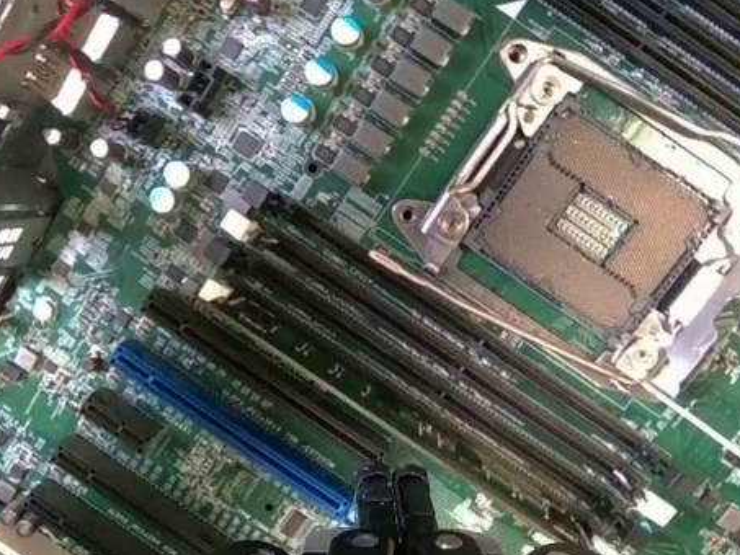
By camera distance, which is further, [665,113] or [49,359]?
[49,359]

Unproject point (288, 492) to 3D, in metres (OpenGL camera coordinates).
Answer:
(-0.027, -0.072, -0.211)

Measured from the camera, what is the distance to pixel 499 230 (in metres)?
0.195

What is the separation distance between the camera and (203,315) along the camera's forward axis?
8.07 inches

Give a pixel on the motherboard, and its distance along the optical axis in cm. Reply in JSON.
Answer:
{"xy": [231, 154], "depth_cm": 20.0}

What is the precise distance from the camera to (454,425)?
0.203 metres

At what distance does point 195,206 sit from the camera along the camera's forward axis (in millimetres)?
203

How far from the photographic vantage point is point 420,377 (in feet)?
0.653

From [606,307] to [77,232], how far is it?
168 millimetres

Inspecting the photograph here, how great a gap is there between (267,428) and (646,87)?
0.511 ft

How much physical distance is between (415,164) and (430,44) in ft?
0.110

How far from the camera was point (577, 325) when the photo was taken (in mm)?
198

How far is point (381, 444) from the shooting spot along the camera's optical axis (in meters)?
0.200

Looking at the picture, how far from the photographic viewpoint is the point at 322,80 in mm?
187

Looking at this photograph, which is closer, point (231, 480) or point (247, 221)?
point (247, 221)

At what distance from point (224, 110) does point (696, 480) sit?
18.7 cm

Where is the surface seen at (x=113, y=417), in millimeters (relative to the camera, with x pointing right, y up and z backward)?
(-83, -45, -202)
